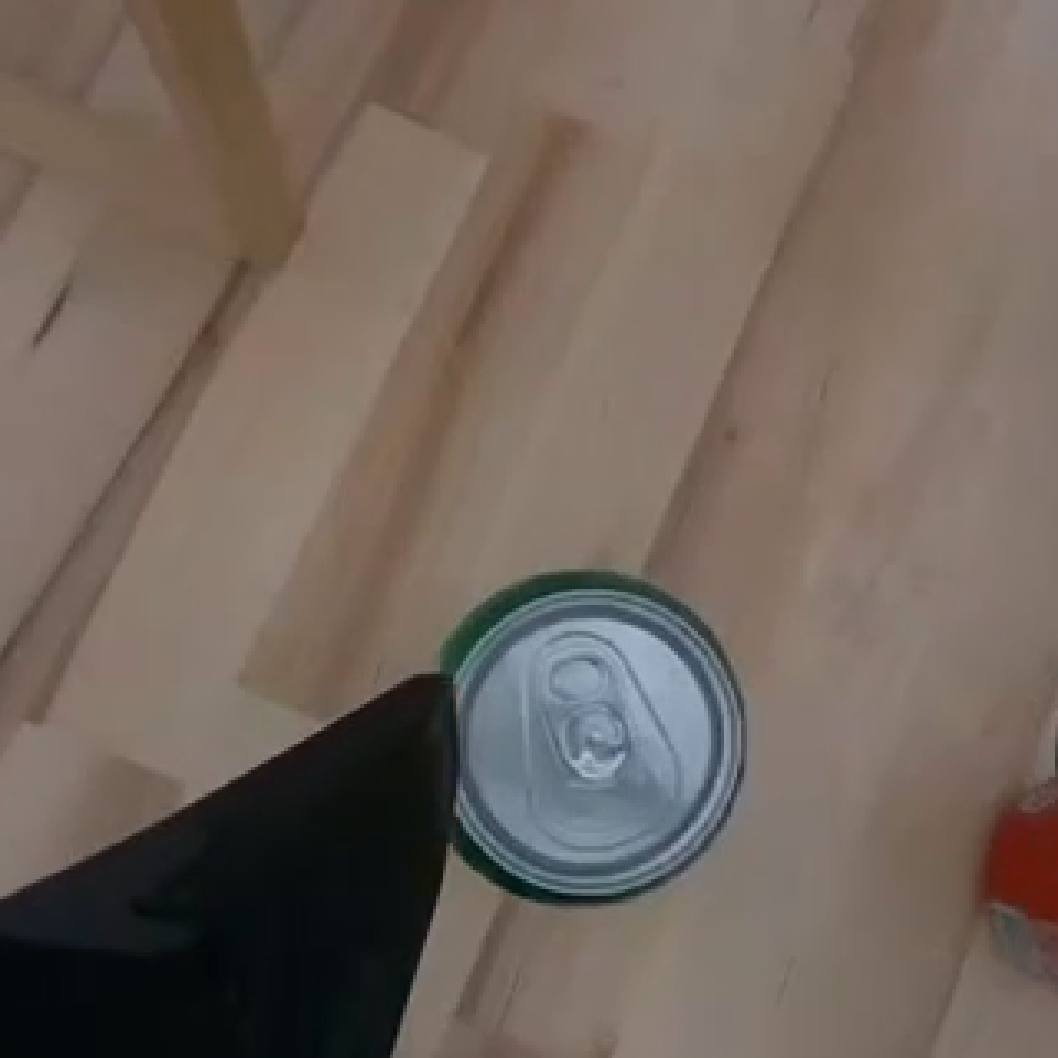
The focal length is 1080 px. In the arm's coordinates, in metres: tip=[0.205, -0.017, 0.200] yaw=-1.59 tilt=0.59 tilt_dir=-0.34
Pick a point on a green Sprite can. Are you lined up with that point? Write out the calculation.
Green Sprite can: at (600, 705)
Spot straight below the gripper: (643, 755)
Error right in the picture ≈ -0.008 m
Error up in the picture ≈ 0.009 m
Picture right, in the arm's axes = (cos(yaw), sin(yaw)) = (cos(-1.59), sin(-1.59)) = (-0.019, -1.000)
Picture up, in the arm's axes = (-sin(yaw), cos(yaw)) = (1.000, -0.019)
Move = error right * picture right + error up * picture up = -0.008 * (-0.019, -1.000) + 0.009 * (1.000, -0.019) = (0.009, 0.008) m
Target = tip + move = (0.205, -0.017) + (0.009, 0.008) = (0.214, -0.009) m
Length of the move = sqrt(0.009^2 + 0.008^2) = 0.012 m
Lined up (within 0.02 m)? 0.012 < 0.02, so yes
